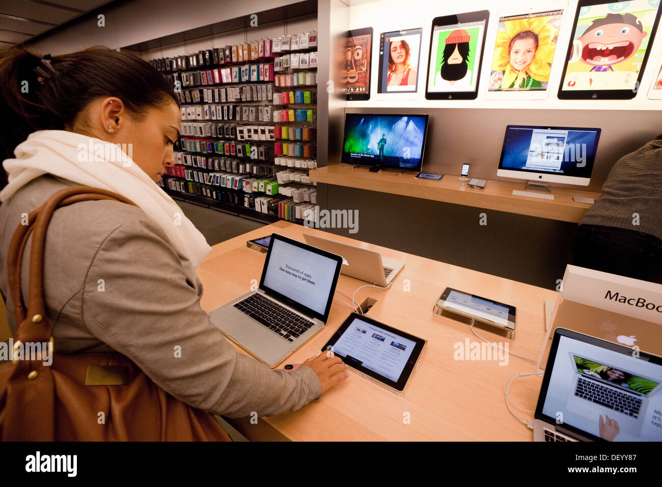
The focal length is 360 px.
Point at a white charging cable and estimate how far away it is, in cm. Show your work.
Position in the image: (499, 347)
Endpoints: (469, 326), (536, 363)
Size in the image = √((536 − 469)² + (363 − 326)²) = 77 px
Actual size ≈ 19.6 cm
Depth = focal length × actual size / size in the image = 360 × 19.6 / 77 = 91.6 cm
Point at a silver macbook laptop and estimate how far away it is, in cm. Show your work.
Position in the image: (282, 301)
Endpoints: (242, 347), (326, 251)
Size in the image = √((326 − 242)² + (347 − 251)²) = 128 px
Actual size ≈ 36.6 cm
Depth = focal length × actual size / size in the image = 360 × 36.6 / 128 = 102.9 cm
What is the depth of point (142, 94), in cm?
75.7
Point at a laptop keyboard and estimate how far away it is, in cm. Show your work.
Position in the image: (274, 317)
Endpoints: (240, 301), (305, 331)
Size in the image = √((305 − 240)² + (331 − 301)²) = 72 px
Actual size ≈ 20.9 cm
Depth = focal length × actual size / size in the image = 360 × 20.9 / 72 = 104.5 cm
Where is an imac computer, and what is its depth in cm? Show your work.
Position in the image: (548, 154)
Endpoints: (502, 156), (595, 154)
Size in the image = √((595 − 502)² + (156 − 154)²) = 93 px
Actual size ≈ 48.3 cm
Depth = focal length × actual size / size in the image = 360 × 48.3 / 93 = 187.0 cm
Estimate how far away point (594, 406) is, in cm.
73.3
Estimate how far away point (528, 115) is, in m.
2.008
